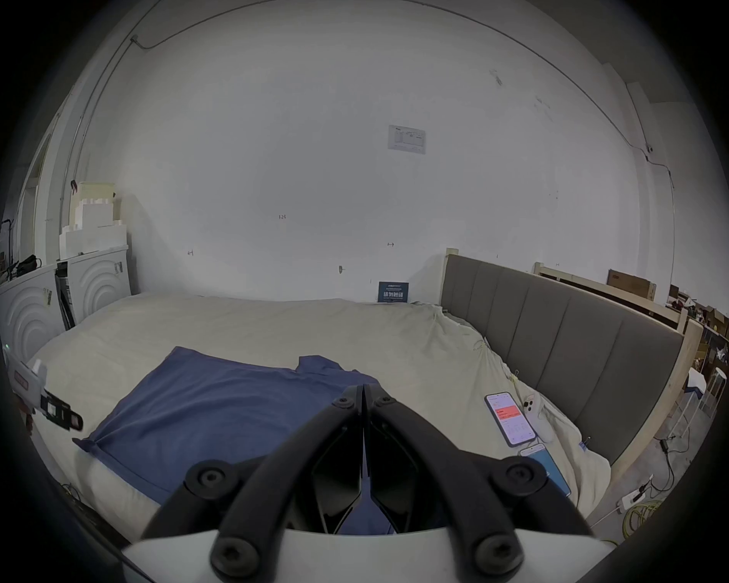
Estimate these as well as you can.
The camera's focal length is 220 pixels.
- The point at <406, 328> farther than the point at <267, 443> by? Roughly is fine.
- Along the optical axis, the point at <406, 328> is offset behind the point at <267, 443> by 54 centimeters.
- Which one is more distant from the lens: the point at <412, 211> or the point at <418, 340>?
- For the point at <412, 211> versus the point at <418, 340>, the deeper object is the point at <412, 211>.
- Is the point at <513, 350> less than 37 centimeters out from the lens?
- No.
- Find the distance between the point at <436, 161> and the camera. Roughly is fine.
- By my estimate, the point at <436, 161> is 109 centimeters from the camera.
- Find the distance between the point at <303, 181> and the camera. Roughly is fine.
- From the lens, the point at <303, 181> is about 107 centimeters away.
- distance from the point at <267, 443> to the point at <436, 161>? Roughly is fine.
- The segment joining the point at <267, 443> and the point at <436, 161> has a length of 144 centimeters.
- Distance of the point at <303, 181> relative to the point at <513, 350>? Roughly is fine.
- The point at <513, 350> and the point at <303, 181> are 123 centimeters apart.
- In three-dimensional space, how far apart are the point at <418, 340> and the point at <406, 328>? Roughly is fine.
- Measured point to point, the point at <418, 340> and the point at <406, 328> are 11 centimeters apart.
